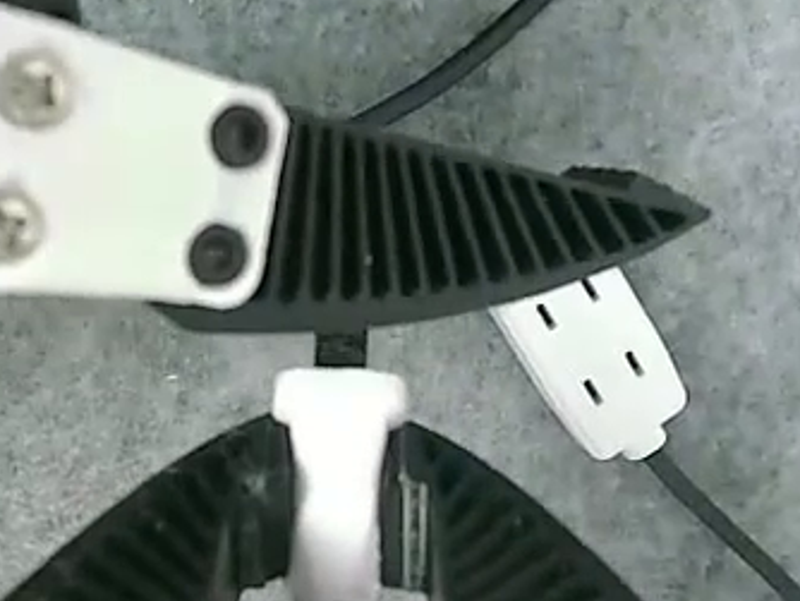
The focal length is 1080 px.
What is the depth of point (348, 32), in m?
0.25
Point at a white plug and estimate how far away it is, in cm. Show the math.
Pixel: (590, 348)
Endpoints: (546, 397), (655, 332)
Span in pixels = √((655 - 546)² + (397 - 332)²) = 127 px
True span ≈ 3.0 cm
Distance = focal length × true span / span in pixels = 1080 × 3.0 / 127 = 25.5 cm
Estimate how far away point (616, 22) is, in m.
0.26
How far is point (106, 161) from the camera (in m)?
0.08
